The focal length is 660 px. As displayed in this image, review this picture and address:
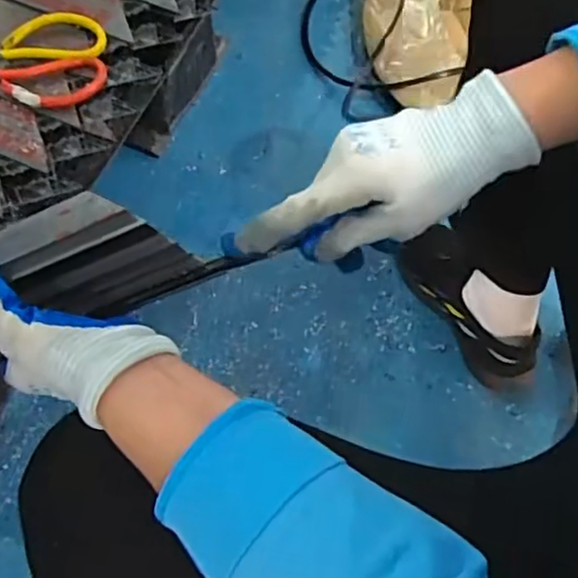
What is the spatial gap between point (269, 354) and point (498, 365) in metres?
0.264

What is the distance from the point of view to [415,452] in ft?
2.591

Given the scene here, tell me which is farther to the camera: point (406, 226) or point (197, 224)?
point (197, 224)

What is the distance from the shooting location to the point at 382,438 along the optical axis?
2.595 feet

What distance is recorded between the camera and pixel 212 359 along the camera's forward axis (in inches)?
31.79

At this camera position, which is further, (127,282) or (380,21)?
(380,21)

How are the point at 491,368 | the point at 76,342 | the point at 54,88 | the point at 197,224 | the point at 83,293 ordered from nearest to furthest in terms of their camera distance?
the point at 76,342
the point at 83,293
the point at 54,88
the point at 491,368
the point at 197,224

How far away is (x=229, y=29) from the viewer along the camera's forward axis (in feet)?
3.258

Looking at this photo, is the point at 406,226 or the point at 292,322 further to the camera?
the point at 292,322

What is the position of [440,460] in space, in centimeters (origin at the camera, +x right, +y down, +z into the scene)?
(17.6, 19.9, 78.9)

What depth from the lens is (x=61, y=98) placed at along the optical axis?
2.005ft

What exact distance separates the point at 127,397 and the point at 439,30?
31.36 inches

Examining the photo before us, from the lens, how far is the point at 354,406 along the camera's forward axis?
798 millimetres

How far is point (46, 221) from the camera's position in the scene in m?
0.379

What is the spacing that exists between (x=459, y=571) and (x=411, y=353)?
1.744 feet

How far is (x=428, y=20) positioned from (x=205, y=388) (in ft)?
2.557

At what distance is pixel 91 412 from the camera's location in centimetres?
36.6

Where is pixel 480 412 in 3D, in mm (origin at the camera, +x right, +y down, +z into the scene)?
(225, 146, 798)

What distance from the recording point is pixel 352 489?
32.2 centimetres

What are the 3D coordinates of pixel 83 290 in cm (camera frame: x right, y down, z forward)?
(-13.0, 0.1, 41.2)

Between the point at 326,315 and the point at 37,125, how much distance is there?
1.342ft

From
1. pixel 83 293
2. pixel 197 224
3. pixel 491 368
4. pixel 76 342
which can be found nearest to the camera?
pixel 76 342

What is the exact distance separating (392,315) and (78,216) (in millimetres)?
538
